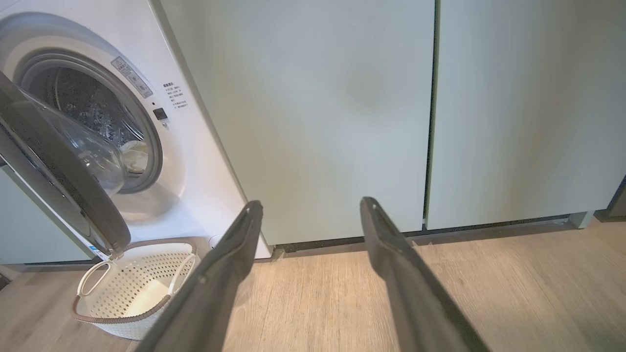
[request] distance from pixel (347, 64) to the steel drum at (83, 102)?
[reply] 557mm
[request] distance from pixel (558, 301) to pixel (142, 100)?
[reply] 923mm
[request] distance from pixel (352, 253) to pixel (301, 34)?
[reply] 541mm
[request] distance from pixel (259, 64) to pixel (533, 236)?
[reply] 762mm
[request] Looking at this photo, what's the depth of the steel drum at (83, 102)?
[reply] 492mm
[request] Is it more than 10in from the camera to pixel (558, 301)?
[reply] yes
